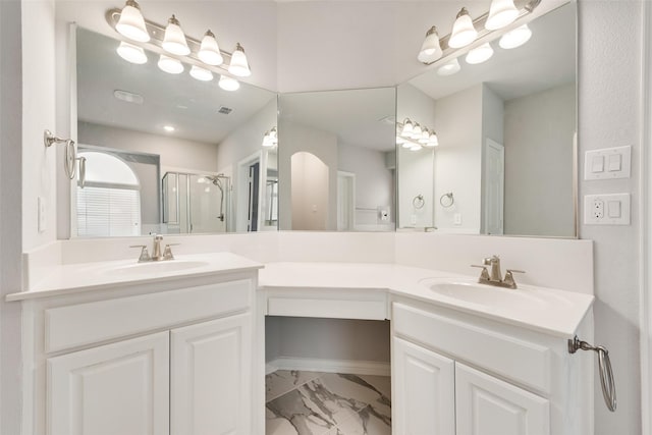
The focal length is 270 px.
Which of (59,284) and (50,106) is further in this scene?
(50,106)

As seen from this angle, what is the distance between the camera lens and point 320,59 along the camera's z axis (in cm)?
181

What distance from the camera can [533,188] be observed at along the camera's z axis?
1175mm

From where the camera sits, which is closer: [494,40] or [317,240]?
[494,40]

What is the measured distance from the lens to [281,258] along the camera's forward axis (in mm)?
1837

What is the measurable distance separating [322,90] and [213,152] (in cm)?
82

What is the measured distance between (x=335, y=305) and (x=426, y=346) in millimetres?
409

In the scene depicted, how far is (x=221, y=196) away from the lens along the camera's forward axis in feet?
5.46

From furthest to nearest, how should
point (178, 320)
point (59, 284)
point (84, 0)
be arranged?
point (84, 0) → point (178, 320) → point (59, 284)

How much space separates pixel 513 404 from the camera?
0.77 meters

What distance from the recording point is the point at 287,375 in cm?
183

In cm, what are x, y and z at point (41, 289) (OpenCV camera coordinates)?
(-82, 21, 78)

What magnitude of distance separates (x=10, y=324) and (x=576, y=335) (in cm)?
161

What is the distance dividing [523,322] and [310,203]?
1.31 meters

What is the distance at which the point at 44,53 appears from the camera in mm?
1053

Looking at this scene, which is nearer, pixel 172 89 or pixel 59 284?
pixel 59 284

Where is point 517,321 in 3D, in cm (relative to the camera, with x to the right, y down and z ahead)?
(53, 29, 75)

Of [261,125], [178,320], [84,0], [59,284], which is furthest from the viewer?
[261,125]

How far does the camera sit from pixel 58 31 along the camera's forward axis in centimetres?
121

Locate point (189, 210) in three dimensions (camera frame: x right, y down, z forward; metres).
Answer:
(-0.78, -0.04, 1.55)

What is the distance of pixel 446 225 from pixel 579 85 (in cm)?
77

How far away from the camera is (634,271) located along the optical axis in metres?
0.91

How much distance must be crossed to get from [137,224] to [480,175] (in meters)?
1.77
